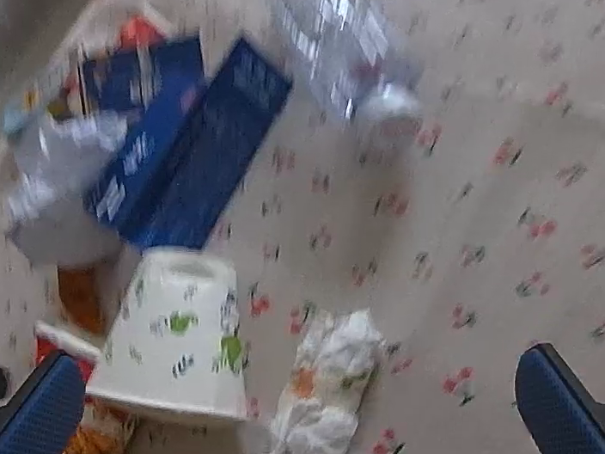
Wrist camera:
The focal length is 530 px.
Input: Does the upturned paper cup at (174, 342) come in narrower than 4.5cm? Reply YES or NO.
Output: NO
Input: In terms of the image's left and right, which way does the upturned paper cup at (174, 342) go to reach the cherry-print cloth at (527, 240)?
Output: right
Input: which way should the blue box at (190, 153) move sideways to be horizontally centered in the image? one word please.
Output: right
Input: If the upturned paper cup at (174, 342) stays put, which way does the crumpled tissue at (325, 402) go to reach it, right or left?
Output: left
